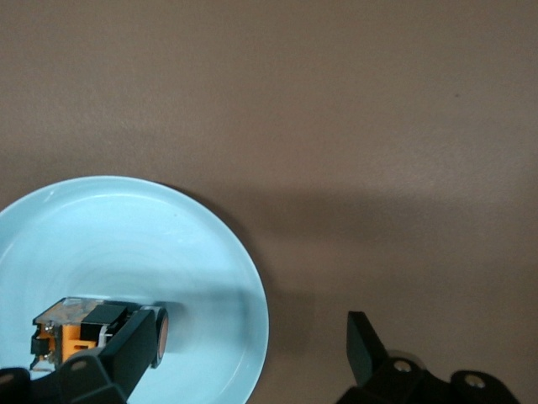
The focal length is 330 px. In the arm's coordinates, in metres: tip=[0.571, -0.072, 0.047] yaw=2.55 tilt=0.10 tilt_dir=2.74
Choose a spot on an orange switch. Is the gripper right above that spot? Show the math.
Orange switch: at (71, 332)
Going straight down, the gripper lands at: (249, 298)
Error right in the picture ≈ -0.097 m
Error up in the picture ≈ -0.006 m
Picture right, in the arm's axes = (cos(yaw), sin(yaw)) = (cos(2.55), sin(2.55)) = (-0.830, 0.558)
Picture up, in the arm's axes = (-sin(yaw), cos(yaw)) = (-0.558, -0.830)
Move = error right × picture right + error up × picture up = -0.097 × (-0.830, 0.558) + (-0.006) × (-0.558, -0.830) = (0.084, -0.049) m
New position = tip + move = (0.571, -0.072) + (0.084, -0.049) = (0.655, -0.121) m
Length of the move = √(0.084² + (-0.049)²) = 0.097 m
Lined up (within 0.02 m)? 0.097 ≥ 0.02, so no
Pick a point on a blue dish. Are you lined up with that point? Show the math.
Blue dish: at (169, 244)
Going straight down, the gripper lands at: (249, 298)
Error right in the picture ≈ -0.049 m
Error up in the picture ≈ 0.036 m
Picture right, in the arm's axes = (cos(yaw), sin(yaw)) = (cos(2.55), sin(2.55)) = (-0.830, 0.558)
Picture up, in the arm's axes = (-sin(yaw), cos(yaw)) = (-0.558, -0.830)
Move = error right × picture right + error up × picture up = -0.049 × (-0.830, 0.558) + 0.036 × (-0.558, -0.830) = (0.021, -0.057) m
New position = tip + move = (0.571, -0.072) + (0.021, -0.057) = (0.592, -0.129) m
Length of the move = √(0.021² + (-0.057)²) = 0.061 m
Lined up (within 0.02 m)? 0.061 ≥ 0.02, so no
